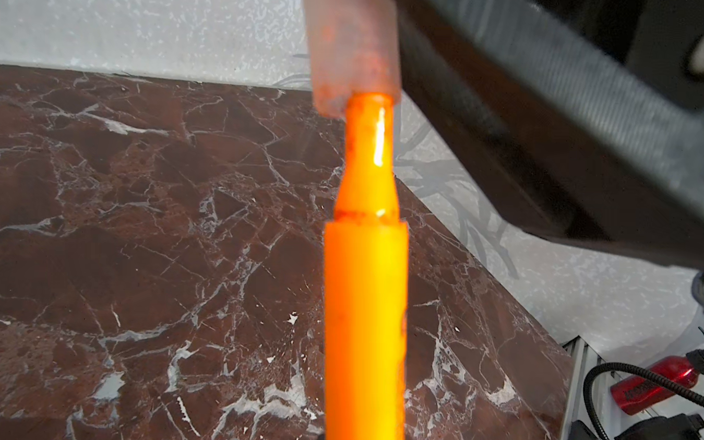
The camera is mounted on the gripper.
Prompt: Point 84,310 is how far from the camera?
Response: Close to 27.3 centimeters.

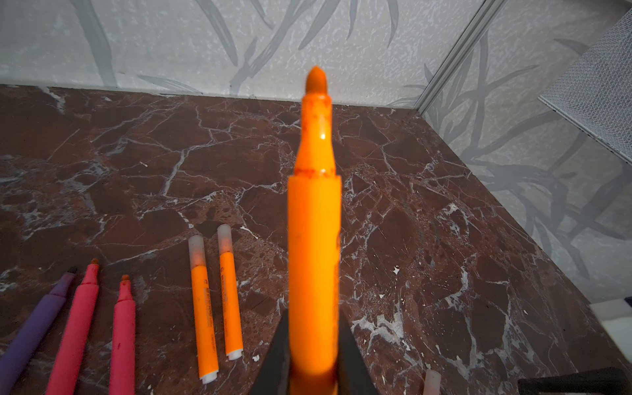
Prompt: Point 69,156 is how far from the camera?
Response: Close to 27.6 centimeters.

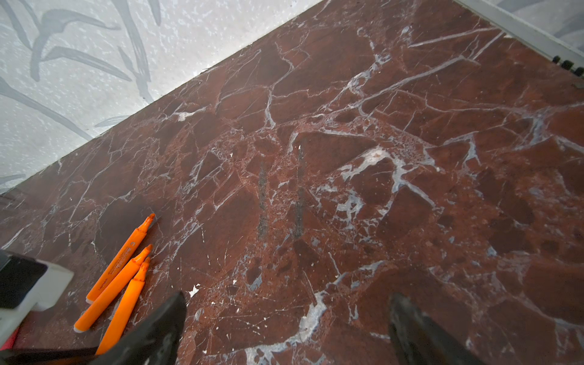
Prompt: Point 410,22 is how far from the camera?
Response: Close to 27.4 centimeters.

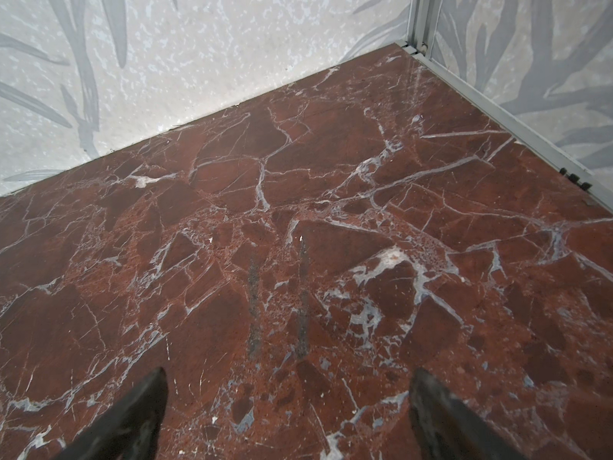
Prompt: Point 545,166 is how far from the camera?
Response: Close to 26.6 centimeters.

